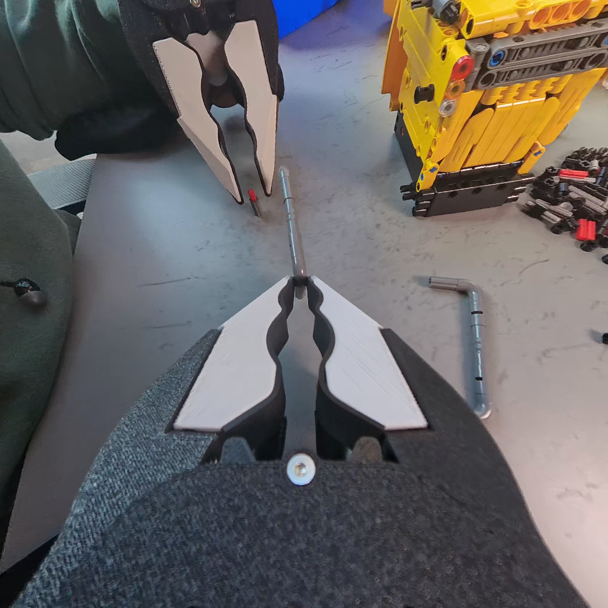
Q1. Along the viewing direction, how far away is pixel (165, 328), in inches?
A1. 7.3 inches

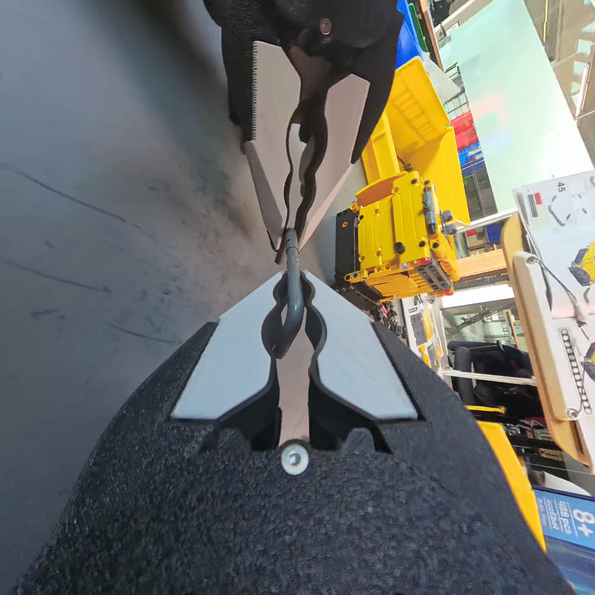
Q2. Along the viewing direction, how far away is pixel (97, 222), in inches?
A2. 4.6 inches

